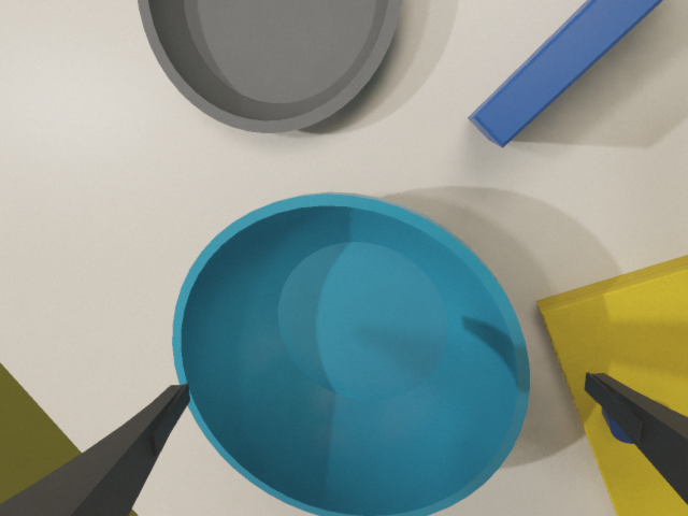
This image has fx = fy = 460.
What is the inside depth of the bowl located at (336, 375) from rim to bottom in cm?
3.8 cm

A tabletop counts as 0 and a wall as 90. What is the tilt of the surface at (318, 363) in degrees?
0°

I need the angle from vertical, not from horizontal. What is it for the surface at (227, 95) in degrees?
33°

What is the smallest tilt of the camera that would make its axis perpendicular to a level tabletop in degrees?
21°

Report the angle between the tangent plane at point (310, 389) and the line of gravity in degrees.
48°

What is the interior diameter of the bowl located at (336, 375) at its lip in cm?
10.8 cm

